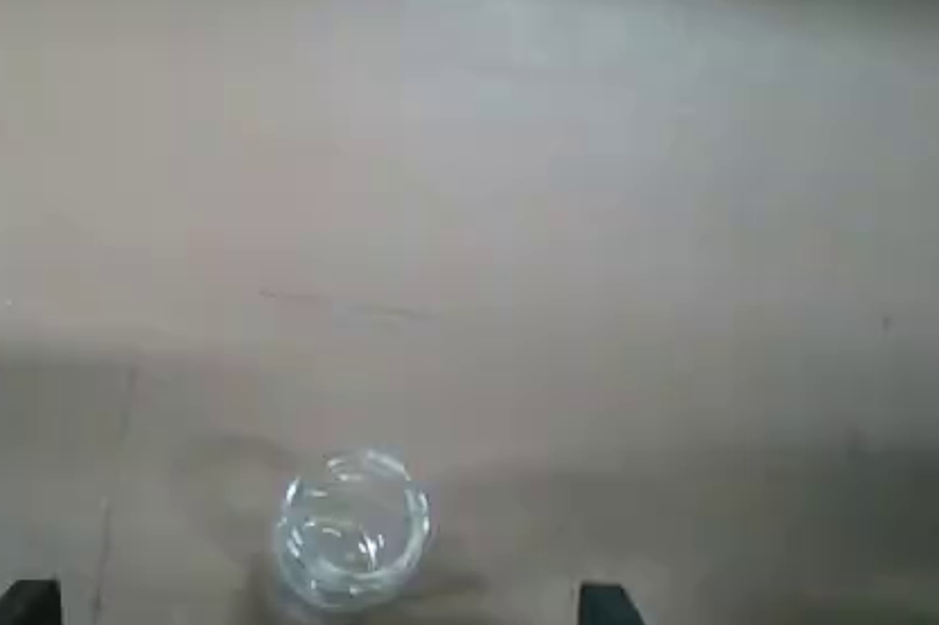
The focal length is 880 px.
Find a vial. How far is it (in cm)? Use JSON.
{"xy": [350, 531], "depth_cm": 20.0}
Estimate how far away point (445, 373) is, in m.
0.23
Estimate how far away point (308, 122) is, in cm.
25.4
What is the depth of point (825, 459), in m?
0.23
